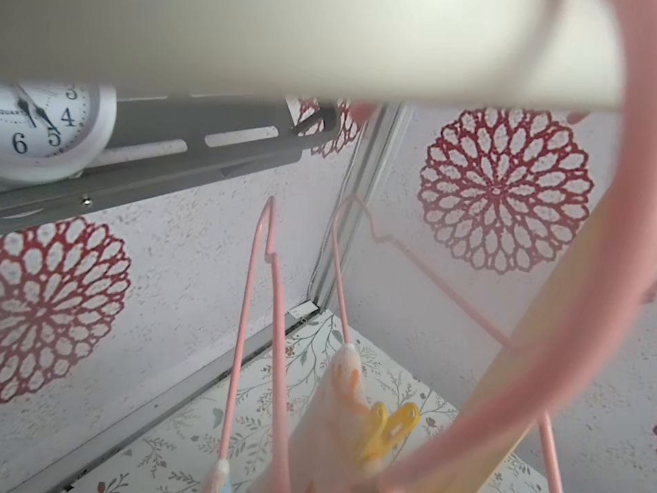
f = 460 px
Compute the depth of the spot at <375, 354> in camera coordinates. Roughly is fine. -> About 0.71 m from the camera.
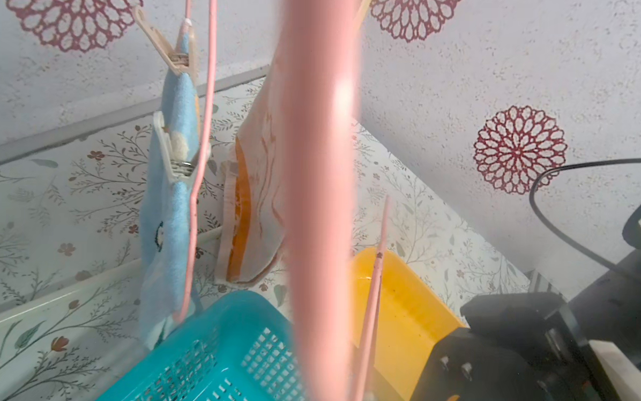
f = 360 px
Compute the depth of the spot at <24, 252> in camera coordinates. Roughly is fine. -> About 0.43 m from the camera.
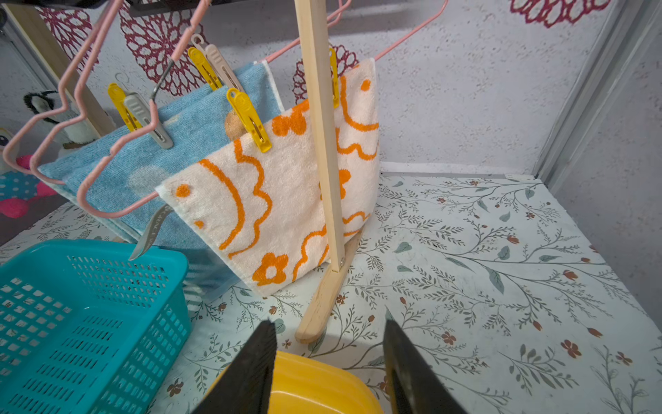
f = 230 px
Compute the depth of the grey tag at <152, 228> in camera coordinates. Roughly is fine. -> About 0.20 m from the camera.
